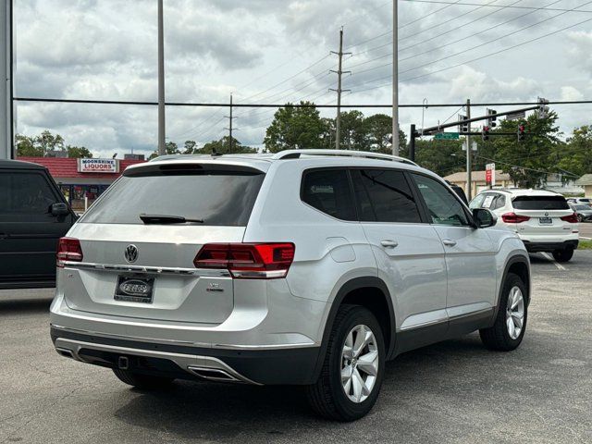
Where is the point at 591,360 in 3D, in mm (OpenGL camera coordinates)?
(2836, -1327, -6750)

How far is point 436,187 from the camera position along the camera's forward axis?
6.30m

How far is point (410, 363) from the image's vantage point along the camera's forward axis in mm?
6602

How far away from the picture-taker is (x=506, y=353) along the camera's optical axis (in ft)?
23.2

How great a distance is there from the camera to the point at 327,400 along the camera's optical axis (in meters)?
4.59

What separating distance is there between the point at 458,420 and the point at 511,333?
8.25 feet

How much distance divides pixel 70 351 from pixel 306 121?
72.4 metres

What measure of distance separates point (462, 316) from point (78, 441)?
336 cm

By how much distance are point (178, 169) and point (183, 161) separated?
0.06 m

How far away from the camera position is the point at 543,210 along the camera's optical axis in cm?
1658

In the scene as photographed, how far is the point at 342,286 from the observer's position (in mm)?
4578

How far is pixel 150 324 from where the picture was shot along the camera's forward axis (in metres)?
4.32

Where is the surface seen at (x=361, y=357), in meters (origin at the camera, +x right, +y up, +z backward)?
(0.45, -0.94, -4.88)

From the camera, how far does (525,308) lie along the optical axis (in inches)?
294

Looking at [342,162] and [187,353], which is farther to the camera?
[342,162]

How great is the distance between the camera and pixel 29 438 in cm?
443

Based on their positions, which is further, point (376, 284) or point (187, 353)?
point (376, 284)

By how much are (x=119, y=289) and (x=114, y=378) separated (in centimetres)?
175

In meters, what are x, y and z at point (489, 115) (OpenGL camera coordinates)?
(10.00, 5.51, -36.28)

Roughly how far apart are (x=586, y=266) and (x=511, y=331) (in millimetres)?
10374

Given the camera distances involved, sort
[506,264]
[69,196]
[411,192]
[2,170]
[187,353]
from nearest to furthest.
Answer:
[187,353] < [411,192] < [506,264] < [2,170] < [69,196]

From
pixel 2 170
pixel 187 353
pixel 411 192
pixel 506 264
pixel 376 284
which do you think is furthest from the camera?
pixel 2 170

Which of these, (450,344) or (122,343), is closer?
(122,343)
